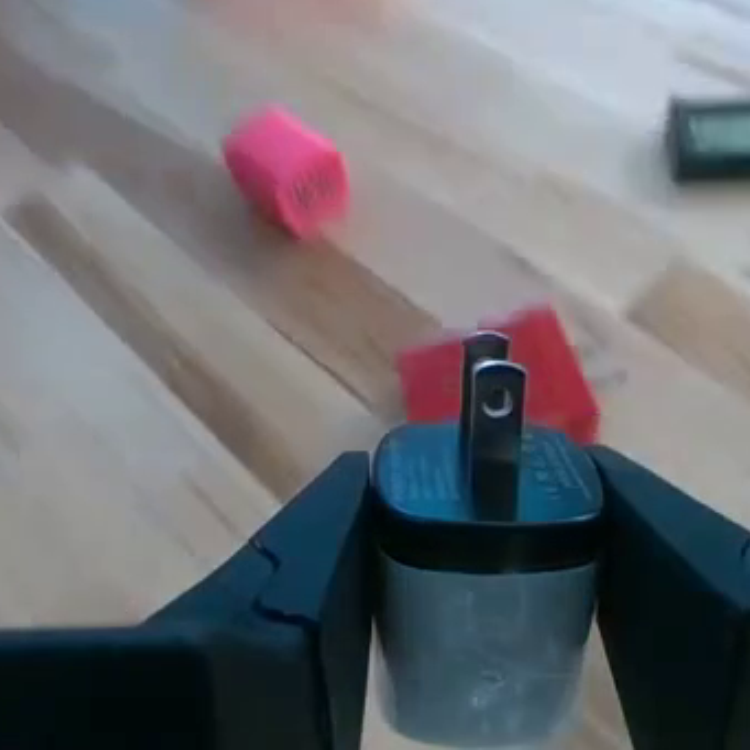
| the pink charger block near (287, 168) measured width | 37 mm |
| more remote of the red block near (561, 405) and the pink charger block near (287, 168) | The pink charger block |
| the pink charger block near (287, 168) maximum length | 54 mm |
